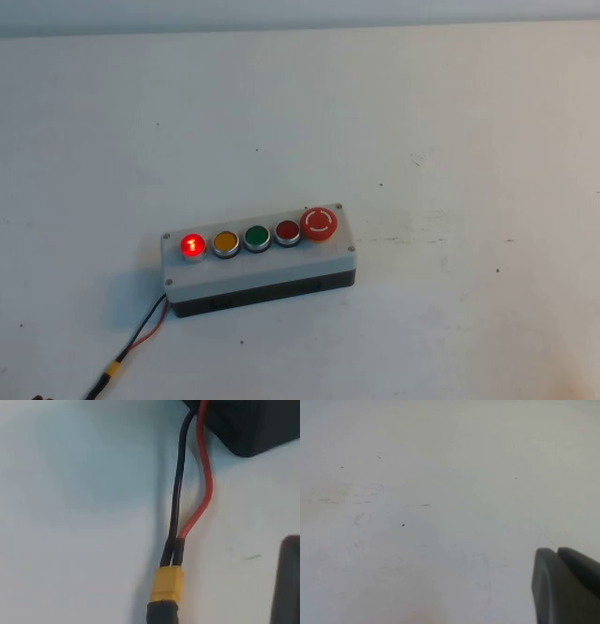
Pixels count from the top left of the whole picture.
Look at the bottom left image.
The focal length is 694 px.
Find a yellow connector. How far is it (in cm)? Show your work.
Pixel: (167, 589)
Edge pixels: (153, 583), (182, 584)
Span in pixels = √((182 − 153)² + (584 − 583)²) = 29 px
True span ≈ 1.0 cm
Depth = focal length × true span / span in pixels = 694 × 1.0 / 29 = 23.9 cm
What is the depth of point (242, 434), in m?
0.298
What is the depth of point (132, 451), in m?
0.311
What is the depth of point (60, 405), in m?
0.337
